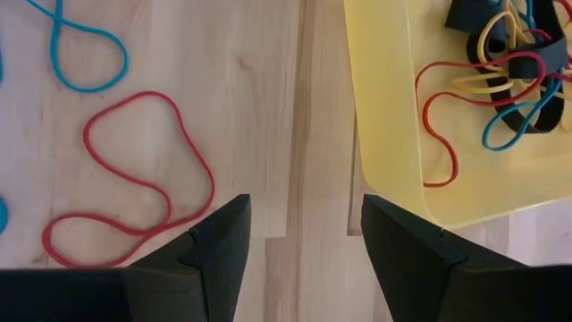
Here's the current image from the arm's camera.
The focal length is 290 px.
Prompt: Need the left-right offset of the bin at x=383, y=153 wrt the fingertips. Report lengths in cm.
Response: right 4.7 centimeters

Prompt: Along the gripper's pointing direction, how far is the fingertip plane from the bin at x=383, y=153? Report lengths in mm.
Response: approximately 64 millimeters

